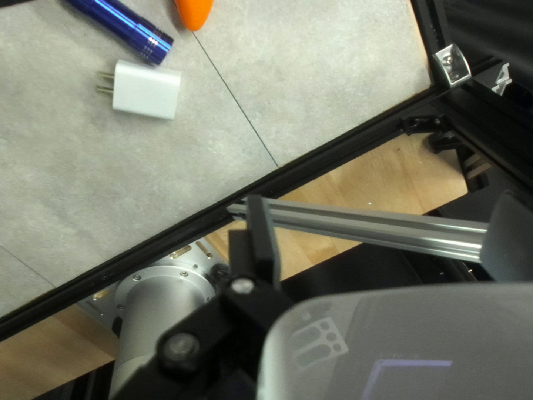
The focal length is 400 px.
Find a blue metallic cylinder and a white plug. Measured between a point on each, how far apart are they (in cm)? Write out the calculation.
Blue metallic cylinder: at (148, 42), depth ≈ 30.9 cm
White plug: at (146, 85), depth ≈ 32.2 cm
Gap in the image plane ≈ 3.0 cm
Depth gap = 32.2 - 30.9 = 1.3 cm
Total distance = √(gap in the image plane² + depth gap²) = √(3.0² + 1.3²) = 3.3 cm
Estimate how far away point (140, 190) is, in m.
0.408
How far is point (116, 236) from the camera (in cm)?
44.0
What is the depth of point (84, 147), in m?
0.377
